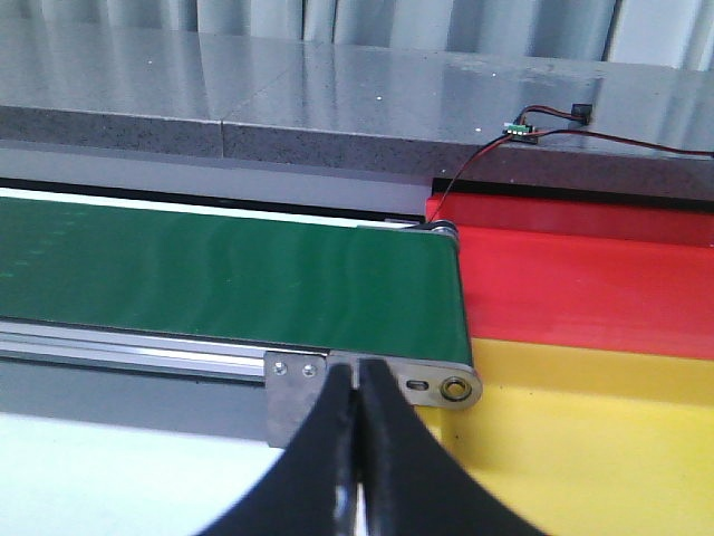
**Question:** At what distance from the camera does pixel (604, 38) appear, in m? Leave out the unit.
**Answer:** 1.097

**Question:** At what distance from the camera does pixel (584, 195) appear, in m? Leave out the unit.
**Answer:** 0.570

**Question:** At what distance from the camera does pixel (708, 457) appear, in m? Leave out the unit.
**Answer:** 0.325

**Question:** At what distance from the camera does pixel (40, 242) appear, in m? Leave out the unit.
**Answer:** 0.377

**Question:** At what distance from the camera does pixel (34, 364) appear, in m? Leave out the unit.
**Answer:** 0.371

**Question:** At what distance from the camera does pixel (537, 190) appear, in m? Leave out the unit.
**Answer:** 0.571

